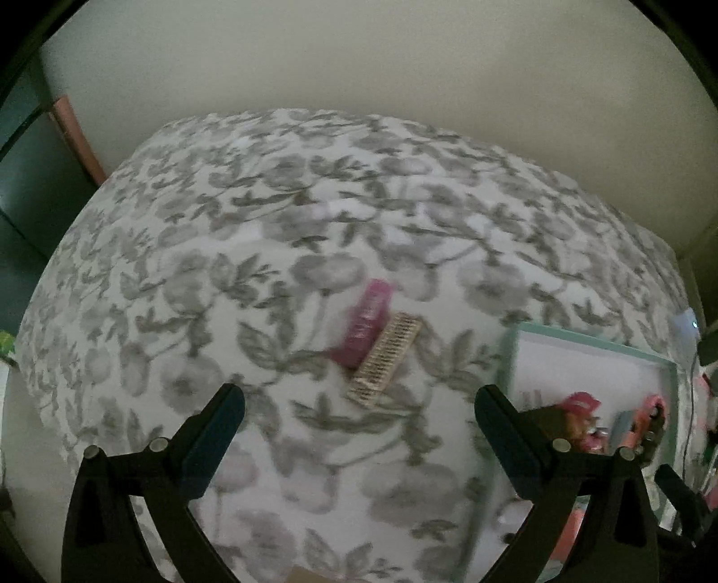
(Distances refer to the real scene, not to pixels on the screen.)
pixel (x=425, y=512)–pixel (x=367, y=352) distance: 13.7cm
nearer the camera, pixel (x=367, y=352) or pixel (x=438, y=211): pixel (x=367, y=352)
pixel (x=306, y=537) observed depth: 15.5cm
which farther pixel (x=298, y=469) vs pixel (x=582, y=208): pixel (x=582, y=208)
